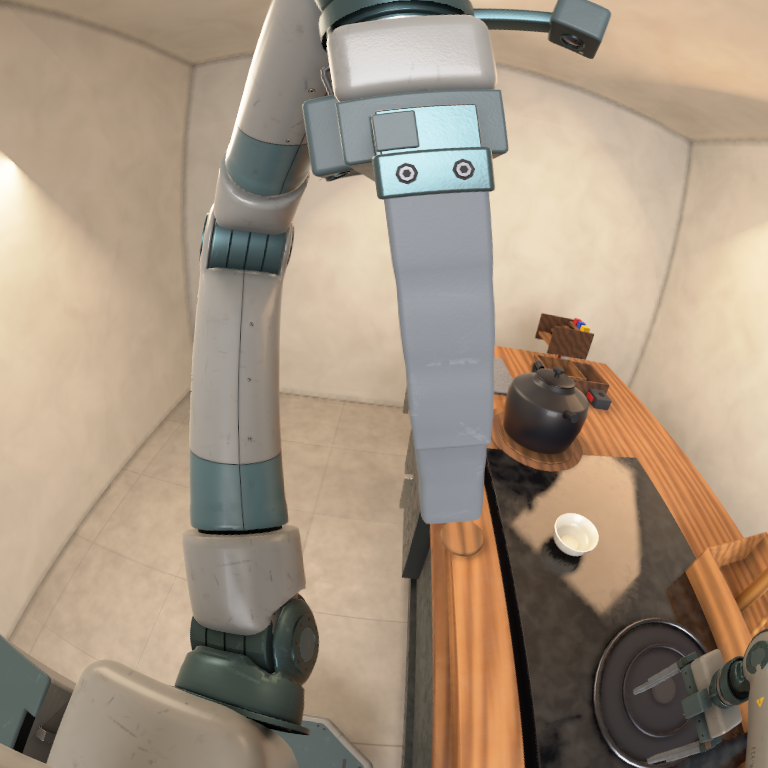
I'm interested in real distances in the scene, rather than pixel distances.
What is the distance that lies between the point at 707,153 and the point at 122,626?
463.6 cm

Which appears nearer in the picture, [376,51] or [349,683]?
[376,51]

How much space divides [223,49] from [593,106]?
8.464ft

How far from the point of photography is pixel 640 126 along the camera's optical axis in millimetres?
1649

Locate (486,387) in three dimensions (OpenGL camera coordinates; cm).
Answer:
(2.9, -0.1, -9.7)

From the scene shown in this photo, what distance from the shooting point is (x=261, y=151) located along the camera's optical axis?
0.695 ft

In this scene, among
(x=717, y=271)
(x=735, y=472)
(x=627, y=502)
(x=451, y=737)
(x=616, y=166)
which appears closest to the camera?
(x=451, y=737)

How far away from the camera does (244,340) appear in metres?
0.306

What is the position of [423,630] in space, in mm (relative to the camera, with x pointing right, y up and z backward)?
(153, -953, -1144)

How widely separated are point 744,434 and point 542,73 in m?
2.636

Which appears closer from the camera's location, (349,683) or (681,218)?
(349,683)

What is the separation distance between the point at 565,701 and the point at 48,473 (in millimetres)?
2257

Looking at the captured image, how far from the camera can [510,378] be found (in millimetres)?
1533

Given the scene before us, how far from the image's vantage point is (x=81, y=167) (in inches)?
44.34

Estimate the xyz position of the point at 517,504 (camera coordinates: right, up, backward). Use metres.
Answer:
(0.353, -0.319, -0.861)

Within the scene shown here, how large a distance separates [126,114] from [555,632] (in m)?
2.903

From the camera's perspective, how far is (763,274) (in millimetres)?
1188

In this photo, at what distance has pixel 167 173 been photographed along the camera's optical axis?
1.883 m

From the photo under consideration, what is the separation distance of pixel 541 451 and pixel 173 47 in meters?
3.019

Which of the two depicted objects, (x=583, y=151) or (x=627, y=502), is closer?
(x=627, y=502)

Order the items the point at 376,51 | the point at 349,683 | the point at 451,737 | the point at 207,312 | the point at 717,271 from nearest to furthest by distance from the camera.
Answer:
the point at 376,51
the point at 207,312
the point at 451,737
the point at 349,683
the point at 717,271

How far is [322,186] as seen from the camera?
213.5 centimetres

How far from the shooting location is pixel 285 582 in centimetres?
27.0
